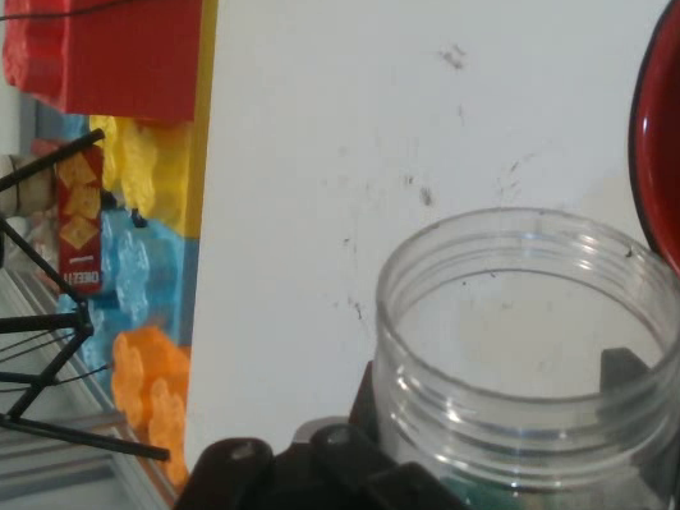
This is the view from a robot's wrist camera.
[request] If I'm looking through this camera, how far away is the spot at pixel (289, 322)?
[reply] 58.3 centimetres.
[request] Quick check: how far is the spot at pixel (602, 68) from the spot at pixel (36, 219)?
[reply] 94.9 centimetres.
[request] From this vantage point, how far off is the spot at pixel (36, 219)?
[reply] 112.1 centimetres.
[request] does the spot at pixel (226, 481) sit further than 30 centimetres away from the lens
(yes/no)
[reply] No.
